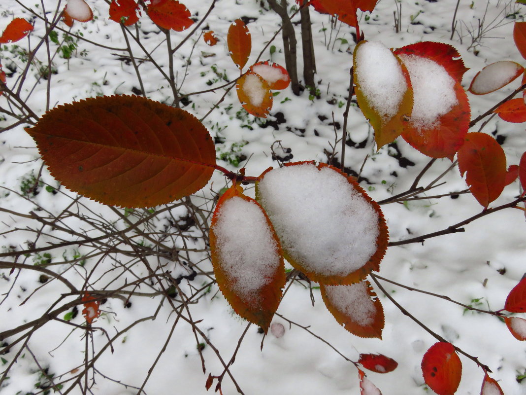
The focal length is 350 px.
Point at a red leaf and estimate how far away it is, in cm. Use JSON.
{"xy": [125, 150], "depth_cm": 12.4}
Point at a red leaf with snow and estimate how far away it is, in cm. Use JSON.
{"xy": [246, 257], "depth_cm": 13.6}
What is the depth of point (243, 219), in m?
0.133
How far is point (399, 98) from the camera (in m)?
0.130
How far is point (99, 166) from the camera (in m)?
0.122
